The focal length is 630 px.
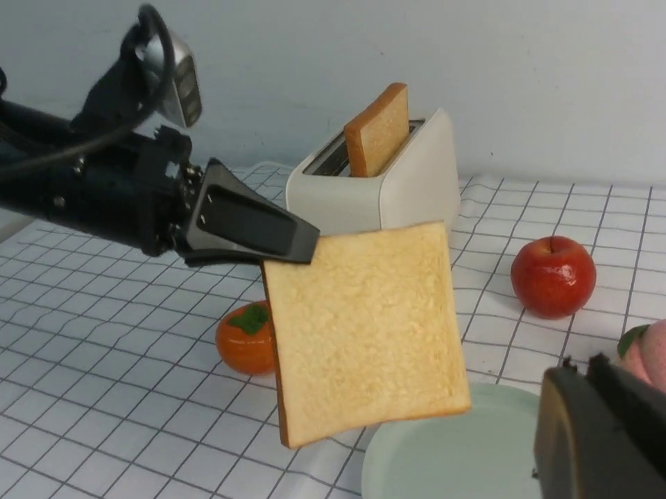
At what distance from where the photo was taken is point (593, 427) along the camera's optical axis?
3.51 inches

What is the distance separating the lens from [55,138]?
34.5 centimetres

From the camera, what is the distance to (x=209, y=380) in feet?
2.151

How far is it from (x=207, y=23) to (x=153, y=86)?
2.361ft

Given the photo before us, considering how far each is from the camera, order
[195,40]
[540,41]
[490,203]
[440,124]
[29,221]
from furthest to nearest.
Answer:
[29,221]
[195,40]
[490,203]
[540,41]
[440,124]

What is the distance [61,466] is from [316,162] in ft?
1.261

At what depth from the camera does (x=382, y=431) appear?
535 mm

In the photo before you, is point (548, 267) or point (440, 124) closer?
point (548, 267)

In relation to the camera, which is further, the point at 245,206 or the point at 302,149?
the point at 302,149

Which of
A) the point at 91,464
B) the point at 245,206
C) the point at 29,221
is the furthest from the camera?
the point at 29,221

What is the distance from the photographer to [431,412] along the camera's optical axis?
0.357m

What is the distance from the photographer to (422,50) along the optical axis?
86.9cm

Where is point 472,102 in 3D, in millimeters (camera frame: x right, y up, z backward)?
(194, 205, -880)

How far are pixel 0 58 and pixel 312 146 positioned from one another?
711 millimetres

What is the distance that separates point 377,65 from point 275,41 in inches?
6.65

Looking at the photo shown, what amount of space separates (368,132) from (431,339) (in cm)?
29.7

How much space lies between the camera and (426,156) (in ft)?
2.190

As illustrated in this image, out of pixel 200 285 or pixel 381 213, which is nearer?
pixel 381 213

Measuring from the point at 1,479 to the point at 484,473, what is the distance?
1.454ft

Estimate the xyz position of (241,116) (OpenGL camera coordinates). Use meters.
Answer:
(-0.157, 0.230, -1.088)

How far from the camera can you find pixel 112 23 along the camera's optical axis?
1101 mm

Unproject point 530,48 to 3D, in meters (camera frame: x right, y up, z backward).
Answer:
(0.249, 0.254, -0.802)

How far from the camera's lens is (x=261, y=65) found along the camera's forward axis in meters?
1.009
